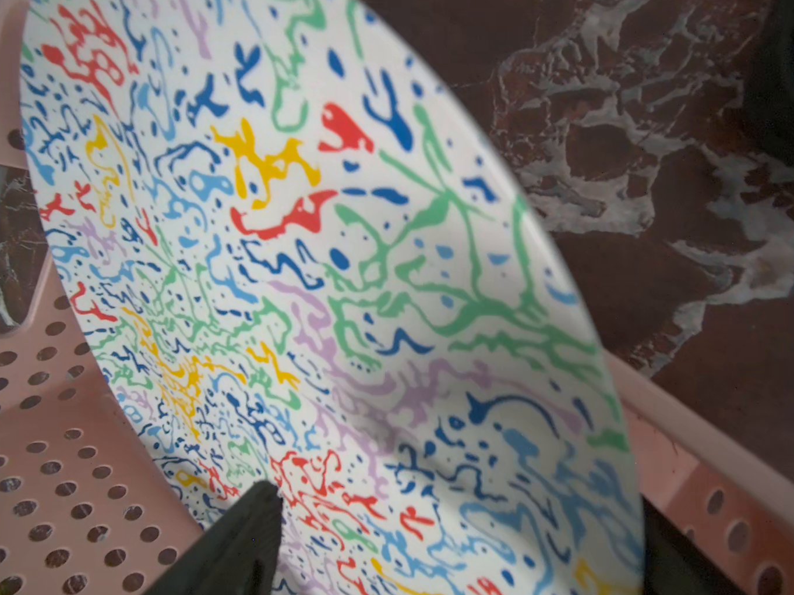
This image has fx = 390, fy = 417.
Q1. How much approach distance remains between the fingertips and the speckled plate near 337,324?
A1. 1.8 cm

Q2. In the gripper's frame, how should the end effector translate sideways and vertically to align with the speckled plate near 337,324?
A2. 2.5 cm to the left / 3.5 cm up

